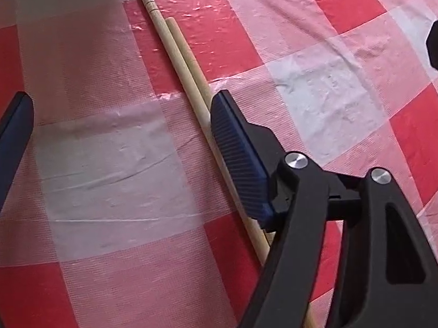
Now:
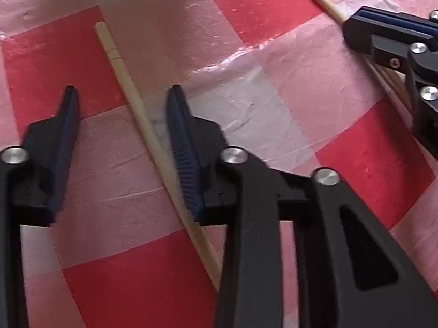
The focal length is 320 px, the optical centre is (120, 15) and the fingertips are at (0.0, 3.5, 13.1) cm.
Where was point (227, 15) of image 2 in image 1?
[144, 55]
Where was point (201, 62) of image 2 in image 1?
[101, 102]
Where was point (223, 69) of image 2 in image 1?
[122, 114]
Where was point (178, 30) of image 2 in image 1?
[86, 63]
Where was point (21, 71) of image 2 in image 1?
out of view
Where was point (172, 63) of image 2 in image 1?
[69, 97]
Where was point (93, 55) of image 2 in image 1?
out of view
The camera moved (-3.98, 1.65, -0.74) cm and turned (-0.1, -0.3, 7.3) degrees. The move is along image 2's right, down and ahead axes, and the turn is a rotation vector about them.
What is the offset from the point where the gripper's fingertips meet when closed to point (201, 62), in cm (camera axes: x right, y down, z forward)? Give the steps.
Same point in image 1: (101, 102)
Lens distortion: small
Without the rotation = (101, 102) rotated by (0.1, 0.3, -7.3) degrees = (114, 103)
Parallax in x = 114 - 201 = -87 px
Pixels from centre = 114 - 120 = -6 px
Depth = (focal length × move right - pixels from centre × move ahead) / parallax = (320 × (-3.98) - (-6) × (-0.74)) / (-87) = (-1273.6 - 4.44) / (-87) = -1278.04 / (-87) = 14.7 cm
Right of the camera ≈ 3.9 cm
Down from the camera ≈ 2.2 cm
From the fingertips = (right, down, depth) - fingertips = (3.9, 2.2, 14.7) - (0.0, 3.5, 13.1) = (3.9, -1.3, 1.6) cm
Is that point where the fingertips would close? no
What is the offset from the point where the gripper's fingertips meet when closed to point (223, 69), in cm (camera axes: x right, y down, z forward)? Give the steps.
Same point in image 1: (122, 114)
Lens distortion: small
Without the rotation = (122, 114) rotated by (0.1, 0.3, -7.3) degrees = (136, 112)
Parallax in x = 136 - 223 = -87 px
Pixels from centre = 136 - 120 = 16 px
Depth = (focal length × move right - pixels from centre × move ahead) / parallax = (320 × (-3.98) - 16 × (-0.74)) / (-87) = (-1273.6 - (-11.84)) / (-87) = -1261.76 / (-87) = 14.5 cm
Right of the camera ≈ 4.9 cm
Down from the camera ≈ 2.6 cm
From the fingertips = (right, down, depth) - fingertips = (4.9, 2.6, 14.5) - (0.0, 3.5, 13.1) = (4.9, -0.9, 1.4) cm
Is that point where the fingertips would close? no
